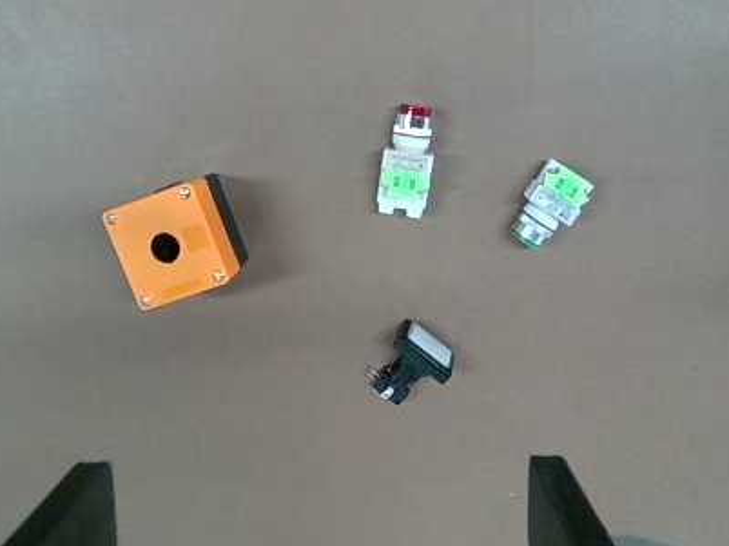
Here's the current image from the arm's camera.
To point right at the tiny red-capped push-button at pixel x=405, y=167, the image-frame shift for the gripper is up.
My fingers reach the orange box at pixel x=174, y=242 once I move 13.3 cm left, 0.7 cm up and 35.1 cm forward.
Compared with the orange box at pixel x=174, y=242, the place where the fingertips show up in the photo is lower.
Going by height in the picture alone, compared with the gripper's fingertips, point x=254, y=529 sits lower.
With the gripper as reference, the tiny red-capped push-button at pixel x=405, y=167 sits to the right.
